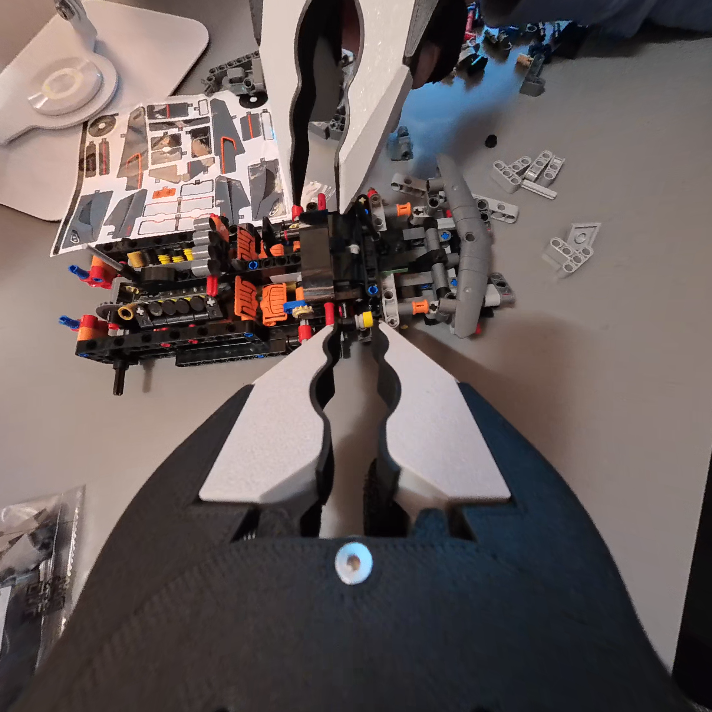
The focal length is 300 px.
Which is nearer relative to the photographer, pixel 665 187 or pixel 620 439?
pixel 620 439

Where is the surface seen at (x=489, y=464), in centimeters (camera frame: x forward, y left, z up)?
(6.9, -3.1, -2.5)

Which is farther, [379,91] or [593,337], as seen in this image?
[593,337]

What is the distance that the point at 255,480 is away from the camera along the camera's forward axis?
0.217 ft

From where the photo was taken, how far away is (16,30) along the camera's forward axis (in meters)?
0.291

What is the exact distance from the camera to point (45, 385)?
0.627 ft

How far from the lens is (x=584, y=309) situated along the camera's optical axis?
18.1cm

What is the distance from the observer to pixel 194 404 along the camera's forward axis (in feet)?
0.595

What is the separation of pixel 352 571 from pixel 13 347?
0.275 metres

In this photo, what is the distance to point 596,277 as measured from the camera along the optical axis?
7.30 inches

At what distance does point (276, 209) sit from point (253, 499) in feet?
0.663

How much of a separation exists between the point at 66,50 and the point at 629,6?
0.454 m

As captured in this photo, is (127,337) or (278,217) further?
(278,217)

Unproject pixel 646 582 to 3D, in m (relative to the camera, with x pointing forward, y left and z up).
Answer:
(0.143, -0.139, -0.108)

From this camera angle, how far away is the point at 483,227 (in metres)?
0.162

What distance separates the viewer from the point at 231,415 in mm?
83

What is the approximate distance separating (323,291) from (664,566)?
0.213m
